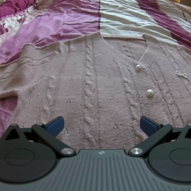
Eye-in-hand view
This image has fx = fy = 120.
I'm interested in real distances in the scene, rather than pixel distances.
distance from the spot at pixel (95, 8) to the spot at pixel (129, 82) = 60 centimeters
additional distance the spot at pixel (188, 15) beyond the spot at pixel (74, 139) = 42 centimeters
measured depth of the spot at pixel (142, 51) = 28 centimeters
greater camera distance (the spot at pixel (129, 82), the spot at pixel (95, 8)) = the spot at pixel (95, 8)
